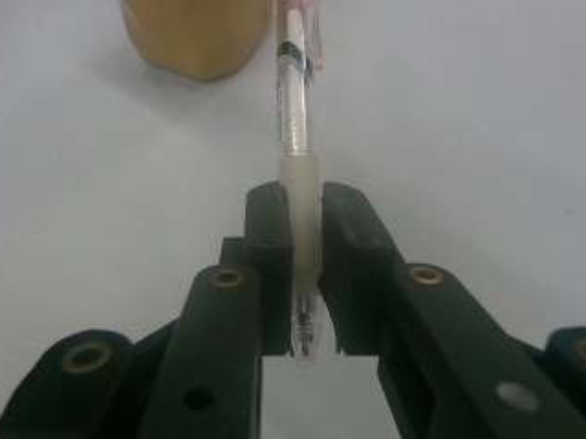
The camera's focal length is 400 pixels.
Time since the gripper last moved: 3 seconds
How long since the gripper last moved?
3 seconds
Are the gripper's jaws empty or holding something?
Holding something
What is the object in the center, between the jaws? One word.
Pen
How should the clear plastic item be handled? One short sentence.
Grip it gently around its middle so the plastic doesn't crack or slip.
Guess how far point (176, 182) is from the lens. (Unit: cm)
18.8
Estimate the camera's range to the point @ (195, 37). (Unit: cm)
19.0
